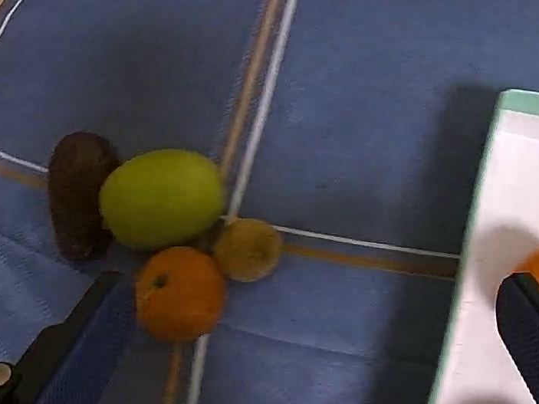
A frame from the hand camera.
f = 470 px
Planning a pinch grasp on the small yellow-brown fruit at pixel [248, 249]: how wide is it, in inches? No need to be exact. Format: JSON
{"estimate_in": 1}

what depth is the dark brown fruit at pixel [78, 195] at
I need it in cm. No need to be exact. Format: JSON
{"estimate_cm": 18}

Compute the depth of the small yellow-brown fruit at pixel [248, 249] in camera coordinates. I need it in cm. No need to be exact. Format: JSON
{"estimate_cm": 17}

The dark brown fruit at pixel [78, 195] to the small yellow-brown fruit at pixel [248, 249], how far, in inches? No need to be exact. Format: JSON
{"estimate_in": 3}

